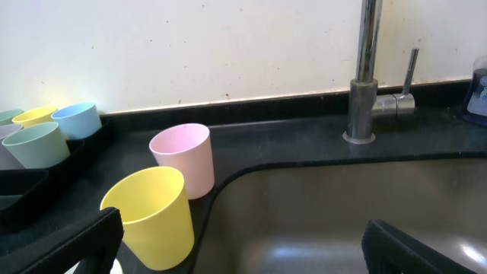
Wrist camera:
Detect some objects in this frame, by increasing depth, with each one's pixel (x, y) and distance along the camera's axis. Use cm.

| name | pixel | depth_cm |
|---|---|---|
| yellow cup | [152, 203] | 27.3 |
| black tray | [25, 194] | 33.4 |
| light purple cup | [186, 148] | 35.0 |
| metal faucet | [364, 104] | 37.1 |
| light green cup | [42, 145] | 38.8 |
| dark soap bottle | [474, 107] | 40.3 |
| metal sink | [309, 220] | 42.3 |
| light blue cup | [81, 120] | 46.7 |
| yellow cup | [32, 117] | 50.2 |

